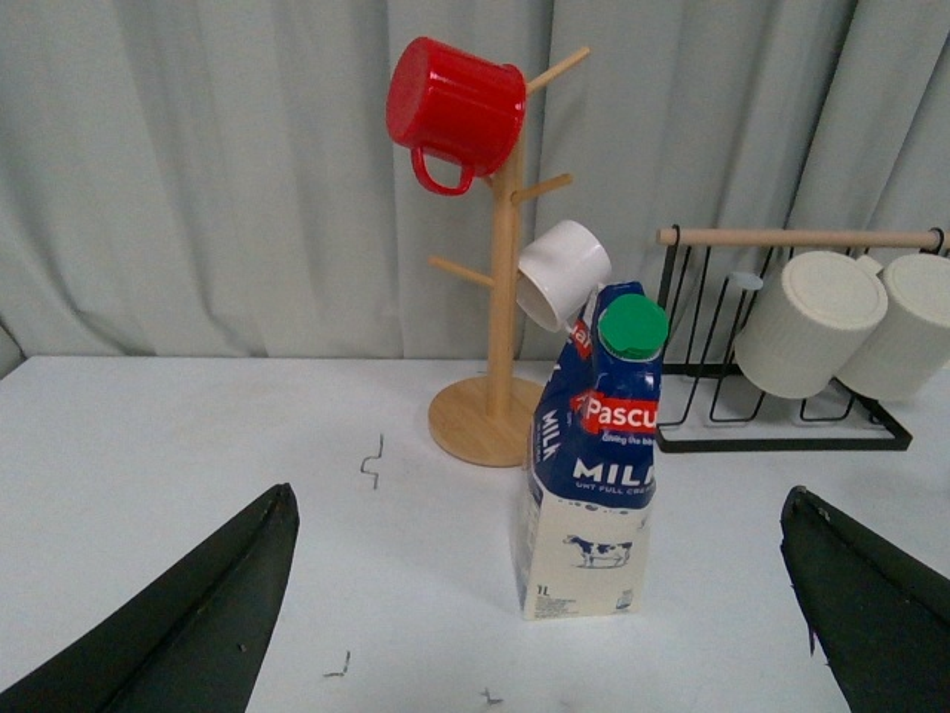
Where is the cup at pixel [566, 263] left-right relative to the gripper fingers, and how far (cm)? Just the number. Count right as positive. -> 6.4
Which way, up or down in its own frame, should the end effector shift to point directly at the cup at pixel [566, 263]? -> down
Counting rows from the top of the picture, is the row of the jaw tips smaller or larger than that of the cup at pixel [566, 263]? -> larger
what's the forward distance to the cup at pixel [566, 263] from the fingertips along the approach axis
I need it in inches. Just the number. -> 14.5
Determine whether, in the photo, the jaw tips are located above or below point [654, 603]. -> above
